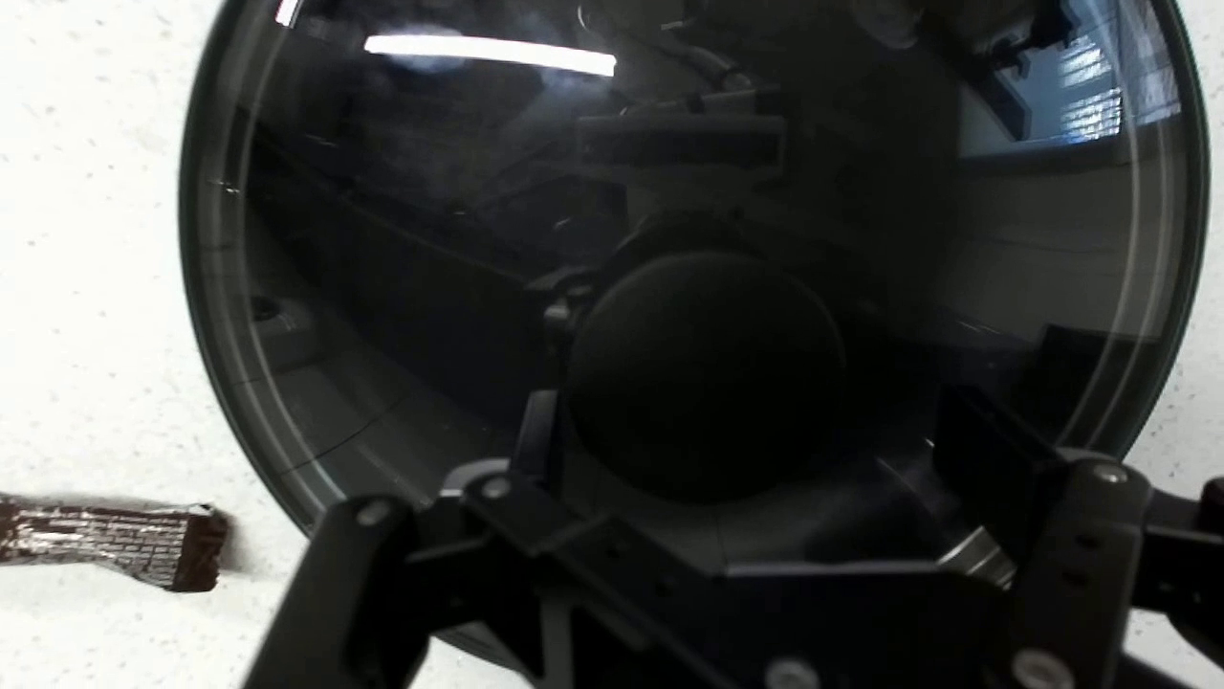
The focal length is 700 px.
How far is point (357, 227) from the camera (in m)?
0.248
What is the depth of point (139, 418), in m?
0.281
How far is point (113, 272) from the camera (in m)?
0.260
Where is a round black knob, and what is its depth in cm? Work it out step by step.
Pixel: (708, 373)
Opposite edges: (611, 468), (799, 280)
Size in pixels = √((799 - 611)² + (468 - 280)²) = 266 px
Actual size ≈ 5.6 cm
Depth = focal length · actual size / size in pixels = 700 · 5.6 / 266 = 14.7 cm
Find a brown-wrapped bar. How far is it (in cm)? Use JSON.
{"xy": [114, 541], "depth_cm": 27.0}
